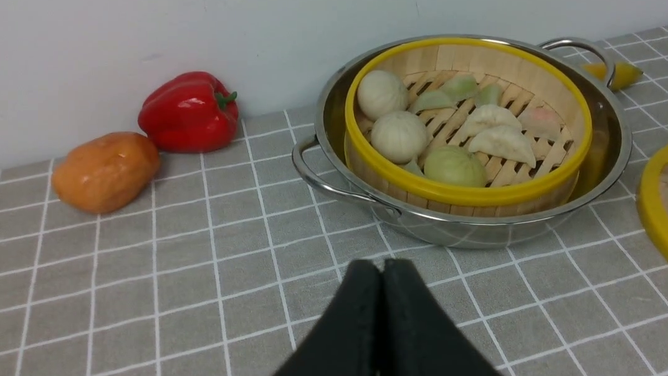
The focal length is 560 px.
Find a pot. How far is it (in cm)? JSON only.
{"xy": [451, 231], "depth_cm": 43.0}
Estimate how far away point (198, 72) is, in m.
0.56
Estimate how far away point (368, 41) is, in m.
0.61
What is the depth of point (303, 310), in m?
0.43
